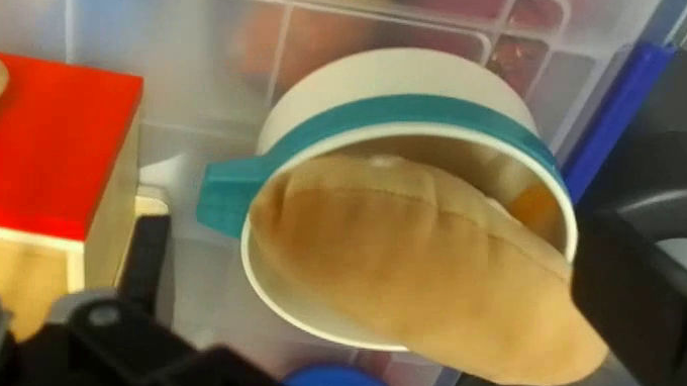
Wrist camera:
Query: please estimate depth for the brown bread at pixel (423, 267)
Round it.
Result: around 26 centimetres
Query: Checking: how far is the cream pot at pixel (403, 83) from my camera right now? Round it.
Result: around 27 centimetres
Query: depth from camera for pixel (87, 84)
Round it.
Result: around 29 centimetres
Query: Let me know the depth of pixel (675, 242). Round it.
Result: around 45 centimetres
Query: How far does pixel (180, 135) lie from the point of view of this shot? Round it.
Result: around 33 centimetres
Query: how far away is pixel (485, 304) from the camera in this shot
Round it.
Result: around 27 centimetres
